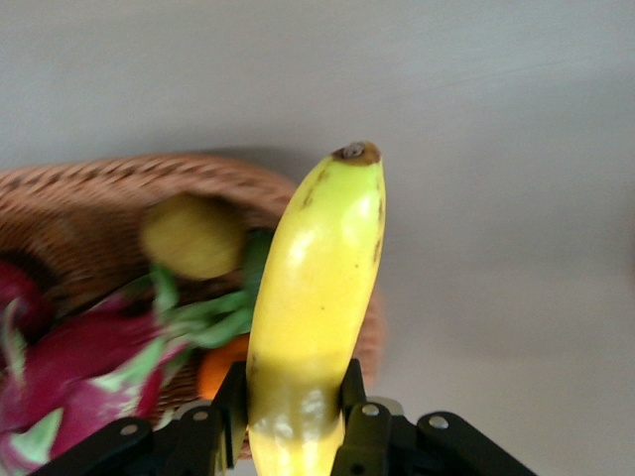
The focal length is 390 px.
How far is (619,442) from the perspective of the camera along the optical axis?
0.37m

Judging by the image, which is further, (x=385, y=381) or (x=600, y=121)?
(x=385, y=381)

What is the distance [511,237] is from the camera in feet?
1.00

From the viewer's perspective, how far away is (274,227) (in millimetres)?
267

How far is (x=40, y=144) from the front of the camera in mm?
291

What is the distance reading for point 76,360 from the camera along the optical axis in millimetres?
217

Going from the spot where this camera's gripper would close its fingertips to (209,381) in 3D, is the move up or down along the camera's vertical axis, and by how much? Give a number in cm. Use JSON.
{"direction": "down", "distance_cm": 4.0}

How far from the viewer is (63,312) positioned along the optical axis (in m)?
0.33

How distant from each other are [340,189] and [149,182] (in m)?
0.17

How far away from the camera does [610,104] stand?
0.881 ft

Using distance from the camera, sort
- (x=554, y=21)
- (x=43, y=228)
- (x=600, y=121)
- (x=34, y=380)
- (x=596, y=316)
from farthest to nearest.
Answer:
1. (x=596, y=316)
2. (x=43, y=228)
3. (x=600, y=121)
4. (x=554, y=21)
5. (x=34, y=380)

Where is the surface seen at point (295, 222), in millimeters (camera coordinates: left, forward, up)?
(8, 122, 5)

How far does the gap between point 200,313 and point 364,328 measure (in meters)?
0.11

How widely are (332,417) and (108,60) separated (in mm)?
277

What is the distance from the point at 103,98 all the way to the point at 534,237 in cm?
34.5

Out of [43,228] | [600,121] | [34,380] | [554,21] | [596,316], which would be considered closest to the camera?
[34,380]

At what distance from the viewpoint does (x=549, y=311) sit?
1.074 feet

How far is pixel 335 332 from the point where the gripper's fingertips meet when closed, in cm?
4.8

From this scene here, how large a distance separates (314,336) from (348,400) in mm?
24

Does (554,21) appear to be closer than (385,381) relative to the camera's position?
Yes

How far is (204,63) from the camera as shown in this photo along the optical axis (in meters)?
0.27

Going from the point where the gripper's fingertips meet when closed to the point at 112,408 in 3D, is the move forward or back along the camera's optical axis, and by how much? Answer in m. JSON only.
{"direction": "forward", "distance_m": 0.052}

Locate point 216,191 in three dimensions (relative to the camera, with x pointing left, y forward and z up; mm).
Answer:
(65, 242, 30)

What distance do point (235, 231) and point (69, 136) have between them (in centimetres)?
15.3

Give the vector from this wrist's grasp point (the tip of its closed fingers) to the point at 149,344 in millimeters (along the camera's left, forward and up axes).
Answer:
(92, 66, -4)

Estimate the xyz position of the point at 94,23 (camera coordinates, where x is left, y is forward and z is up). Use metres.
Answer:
(0.154, 0.261, 0.148)

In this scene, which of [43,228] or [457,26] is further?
[43,228]
